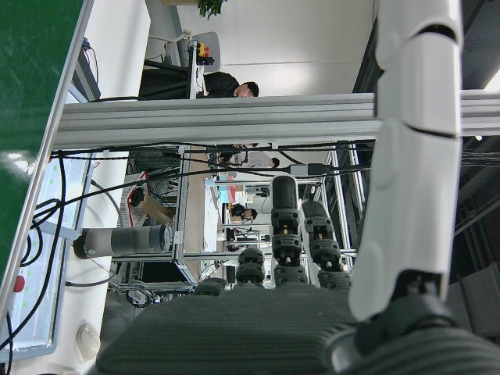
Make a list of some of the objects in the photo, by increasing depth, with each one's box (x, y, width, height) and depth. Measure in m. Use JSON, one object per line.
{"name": "green board", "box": [0, 0, 84, 281], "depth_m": 0.302}
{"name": "white computer mouse", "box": [76, 323, 25, 38], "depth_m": 0.926}

